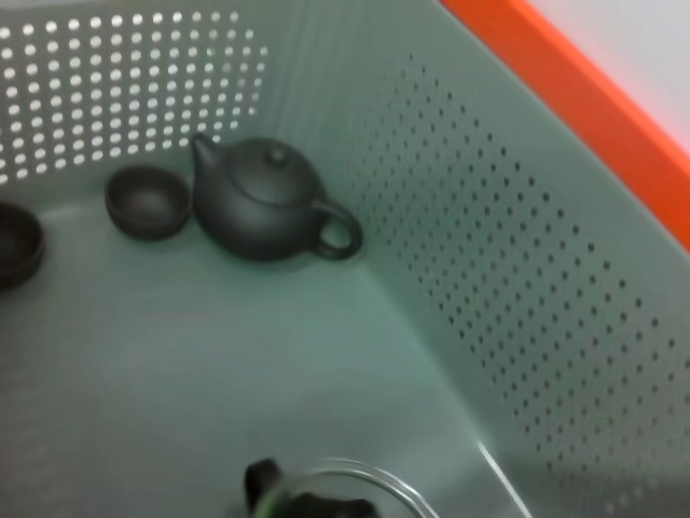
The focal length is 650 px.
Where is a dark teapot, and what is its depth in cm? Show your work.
Position in the image: (264, 207)
Edge pixels: (276, 140), (276, 259)
Span in the image = 259 - 140 = 119 px
Physical span ≈ 7.3 cm
Depth = focal length · physical span / span in the image = 650 · 7.3 / 119 = 39.9 cm
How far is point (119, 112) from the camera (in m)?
0.365
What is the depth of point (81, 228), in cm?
38.3
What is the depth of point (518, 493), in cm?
36.4
